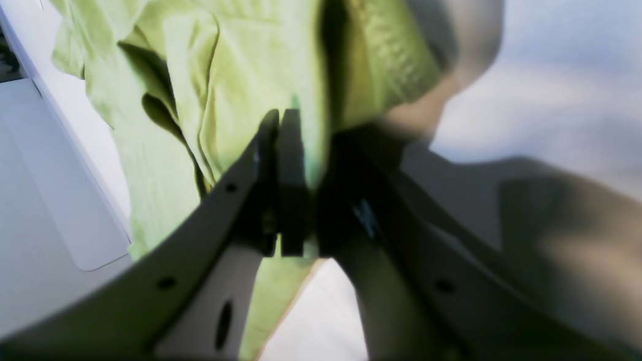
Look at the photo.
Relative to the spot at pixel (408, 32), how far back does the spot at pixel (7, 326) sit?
Just about 20.1 inches.

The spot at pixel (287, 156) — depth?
About 3.6 inches.

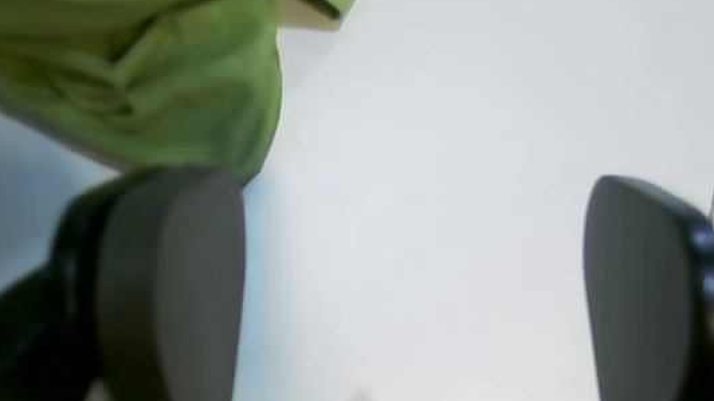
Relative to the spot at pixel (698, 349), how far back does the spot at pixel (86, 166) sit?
Just about 5.3 inches.

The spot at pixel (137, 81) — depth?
About 8.1 inches.

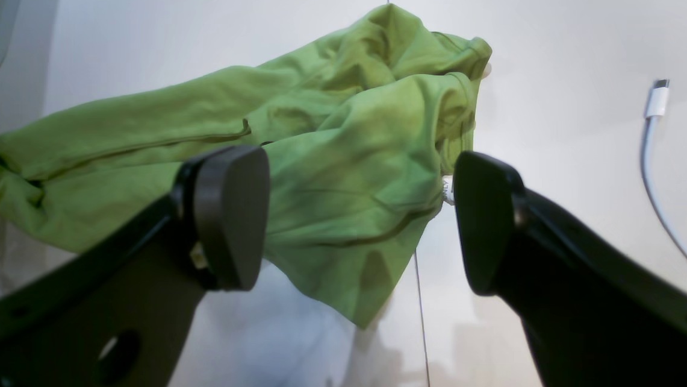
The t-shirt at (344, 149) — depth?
About 9.0 inches.

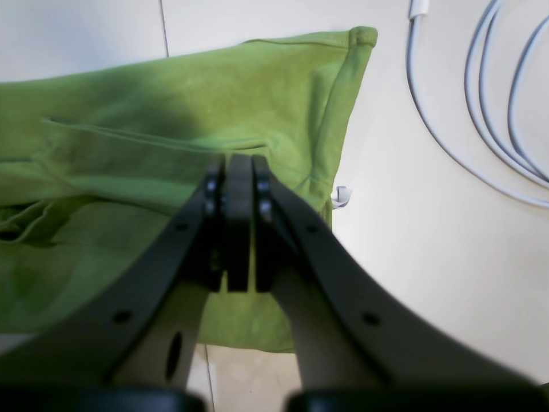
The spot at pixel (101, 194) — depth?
About 6.4 inches.

